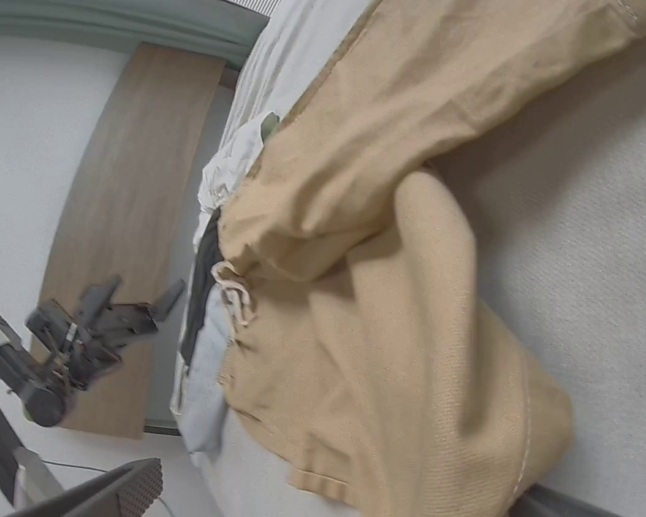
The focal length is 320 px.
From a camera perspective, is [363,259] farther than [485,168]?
Yes

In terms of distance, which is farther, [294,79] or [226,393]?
[294,79]

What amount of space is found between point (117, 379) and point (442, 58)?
1.040 meters

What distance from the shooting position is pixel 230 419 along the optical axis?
0.379 m

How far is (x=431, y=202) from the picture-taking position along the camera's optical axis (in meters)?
0.117

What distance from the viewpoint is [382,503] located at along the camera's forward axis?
0.128 meters

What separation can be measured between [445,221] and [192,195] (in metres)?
1.130

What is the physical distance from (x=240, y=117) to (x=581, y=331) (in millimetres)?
878

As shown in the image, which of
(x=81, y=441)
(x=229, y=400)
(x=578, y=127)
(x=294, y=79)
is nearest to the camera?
(x=578, y=127)

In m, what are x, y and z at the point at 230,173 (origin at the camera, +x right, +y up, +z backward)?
(-0.168, 0.159, -0.568)

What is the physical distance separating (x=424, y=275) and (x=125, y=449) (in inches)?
44.49

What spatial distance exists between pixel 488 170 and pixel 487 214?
2.1 cm

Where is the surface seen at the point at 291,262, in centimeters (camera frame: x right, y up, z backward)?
(-2.3, -0.2, -22.7)

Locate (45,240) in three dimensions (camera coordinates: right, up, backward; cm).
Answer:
(-92.5, 9.3, -85.2)

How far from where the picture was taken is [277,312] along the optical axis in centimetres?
30.5

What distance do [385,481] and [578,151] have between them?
0.533 feet

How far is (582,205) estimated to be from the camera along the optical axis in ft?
0.304

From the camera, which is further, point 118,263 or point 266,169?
point 118,263

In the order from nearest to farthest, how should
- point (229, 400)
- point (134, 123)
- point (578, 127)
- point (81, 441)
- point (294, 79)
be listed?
point (578, 127), point (229, 400), point (294, 79), point (81, 441), point (134, 123)

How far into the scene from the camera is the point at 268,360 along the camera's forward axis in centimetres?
28.8

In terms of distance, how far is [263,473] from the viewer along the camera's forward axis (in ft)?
0.854

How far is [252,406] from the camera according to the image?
280mm

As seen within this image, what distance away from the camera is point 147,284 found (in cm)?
92.6
